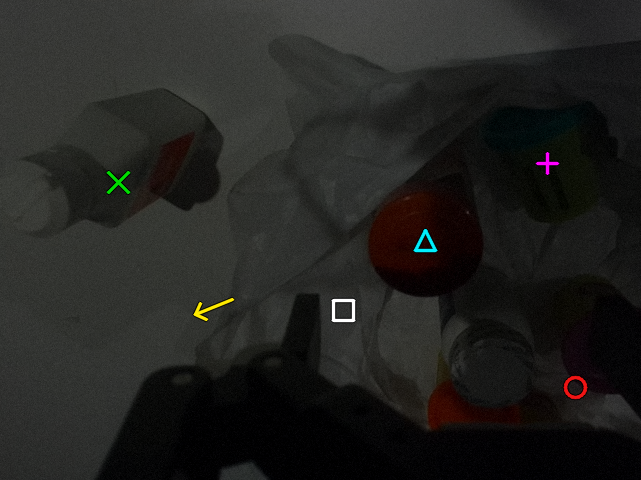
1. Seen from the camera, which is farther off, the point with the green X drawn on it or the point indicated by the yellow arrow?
the point indicated by the yellow arrow
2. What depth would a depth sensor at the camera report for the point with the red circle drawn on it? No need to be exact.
310 millimeters
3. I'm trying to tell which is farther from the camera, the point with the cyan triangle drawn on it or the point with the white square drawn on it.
the point with the white square drawn on it
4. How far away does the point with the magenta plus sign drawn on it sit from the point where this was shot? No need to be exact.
231 millimeters
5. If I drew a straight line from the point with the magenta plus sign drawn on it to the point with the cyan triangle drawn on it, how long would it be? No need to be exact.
89 millimeters
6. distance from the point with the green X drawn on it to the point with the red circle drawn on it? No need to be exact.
289 millimeters
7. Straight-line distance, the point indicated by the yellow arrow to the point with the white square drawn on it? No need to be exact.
121 millimeters
